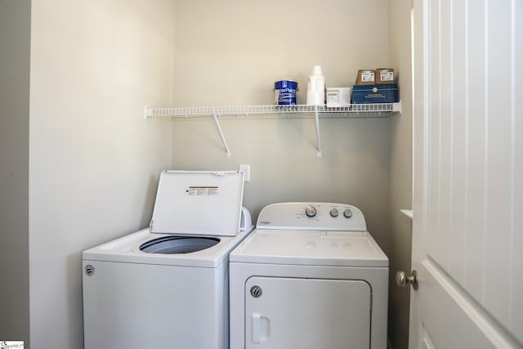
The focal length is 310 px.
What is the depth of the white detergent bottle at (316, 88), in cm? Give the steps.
Opposite edges: (317, 65), (315, 106)
True size ≈ 26.2 cm
Size in pixels = √((317 − 315)² + (106 − 65)²) = 41 px
Depth = focal length × true size / size in pixels = 310 × 26.2 / 41 = 198.1 cm
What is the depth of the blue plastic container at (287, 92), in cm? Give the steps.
Opposite edges: (285, 79), (285, 105)
True size ≈ 16.8 cm
Size in pixels = 105 − 79 = 26 px
Depth = focal length × true size / size in pixels = 310 × 16.8 / 26 = 200.3 cm
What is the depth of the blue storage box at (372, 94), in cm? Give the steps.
Opposite edges: (351, 95), (399, 92)
True size ≈ 29.3 cm
Size in pixels = √((399 − 351)² + (95 − 92)²) = 48 px
Depth = focal length × true size / size in pixels = 310 × 29.3 / 48 = 189.2 cm
